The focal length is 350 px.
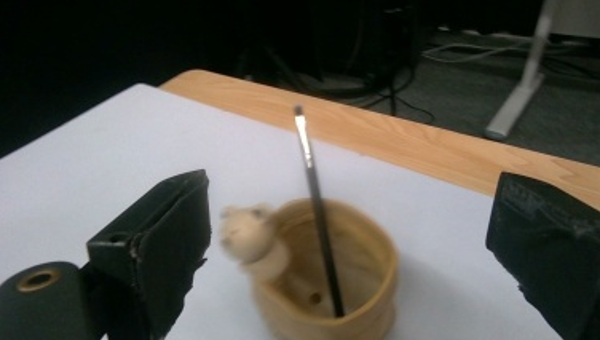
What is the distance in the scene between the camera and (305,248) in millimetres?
209

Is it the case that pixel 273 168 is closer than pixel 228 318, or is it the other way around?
pixel 228 318

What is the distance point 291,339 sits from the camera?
172 millimetres

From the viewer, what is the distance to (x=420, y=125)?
15.26 inches

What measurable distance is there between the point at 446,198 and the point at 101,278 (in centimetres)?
26.3

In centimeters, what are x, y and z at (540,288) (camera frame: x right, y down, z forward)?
(5.4, 2.7, 7.5)

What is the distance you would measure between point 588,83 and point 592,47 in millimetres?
314

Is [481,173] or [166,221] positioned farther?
[481,173]

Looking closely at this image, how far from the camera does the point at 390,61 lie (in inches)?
61.80

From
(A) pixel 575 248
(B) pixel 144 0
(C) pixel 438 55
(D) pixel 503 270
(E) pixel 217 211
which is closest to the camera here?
(A) pixel 575 248

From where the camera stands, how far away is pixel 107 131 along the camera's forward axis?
44.7 cm

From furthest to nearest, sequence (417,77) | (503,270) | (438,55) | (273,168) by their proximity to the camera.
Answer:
(438,55)
(417,77)
(273,168)
(503,270)

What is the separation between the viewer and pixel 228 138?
0.394 metres

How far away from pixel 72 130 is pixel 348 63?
1265mm

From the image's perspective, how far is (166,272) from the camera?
73 mm

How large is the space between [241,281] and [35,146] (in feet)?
1.208

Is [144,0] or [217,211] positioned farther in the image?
[144,0]

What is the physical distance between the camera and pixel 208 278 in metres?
0.259

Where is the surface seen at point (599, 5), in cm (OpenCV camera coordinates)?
(99.1, -54.5, 111.1)

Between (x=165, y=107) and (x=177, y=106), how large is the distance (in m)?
0.018

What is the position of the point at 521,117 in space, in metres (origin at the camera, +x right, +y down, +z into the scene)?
(0.864, -0.206, 1.316)

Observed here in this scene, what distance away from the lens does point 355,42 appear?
4.751 feet

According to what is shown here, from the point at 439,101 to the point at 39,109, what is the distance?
1.421m
